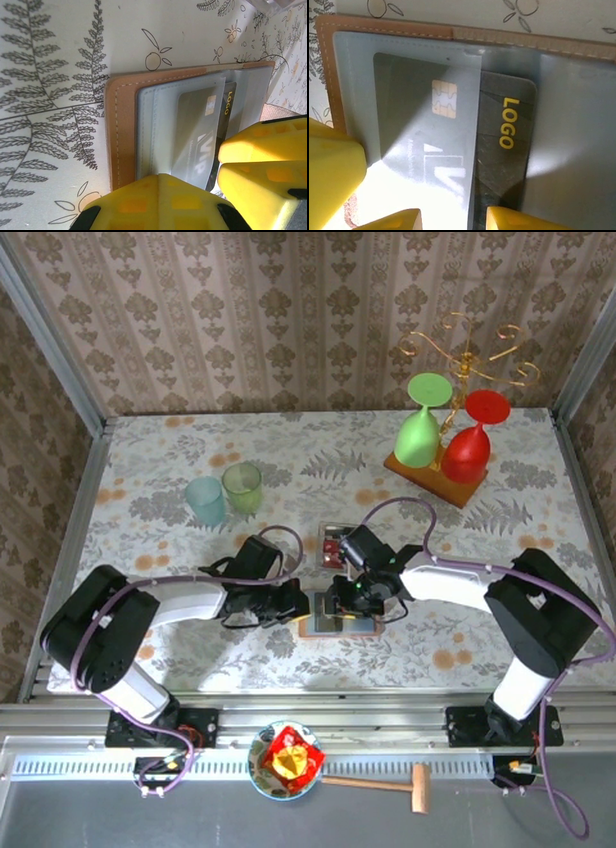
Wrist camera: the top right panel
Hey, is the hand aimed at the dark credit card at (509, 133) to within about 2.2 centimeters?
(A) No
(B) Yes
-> A
